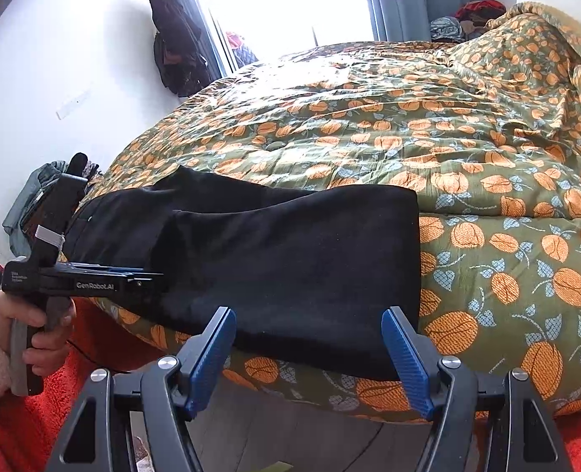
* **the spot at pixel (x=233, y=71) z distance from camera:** 2674 mm
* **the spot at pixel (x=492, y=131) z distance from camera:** 319 mm
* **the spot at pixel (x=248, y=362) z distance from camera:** 193 mm
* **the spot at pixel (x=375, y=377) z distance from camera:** 147 mm
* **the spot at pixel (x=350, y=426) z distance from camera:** 480 mm
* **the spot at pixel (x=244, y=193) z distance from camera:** 323 mm
